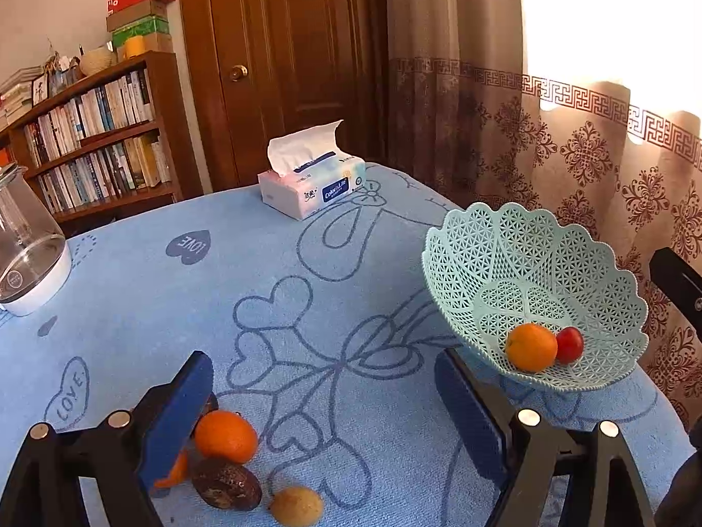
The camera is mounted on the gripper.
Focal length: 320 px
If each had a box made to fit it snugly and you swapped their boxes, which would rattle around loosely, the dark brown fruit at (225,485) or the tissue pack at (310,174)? The dark brown fruit
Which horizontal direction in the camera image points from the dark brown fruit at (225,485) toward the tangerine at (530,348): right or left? Right
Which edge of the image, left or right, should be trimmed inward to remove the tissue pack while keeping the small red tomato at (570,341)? Left
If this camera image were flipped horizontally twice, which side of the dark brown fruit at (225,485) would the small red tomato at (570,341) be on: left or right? Right
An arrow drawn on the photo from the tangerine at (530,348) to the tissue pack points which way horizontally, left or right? Left
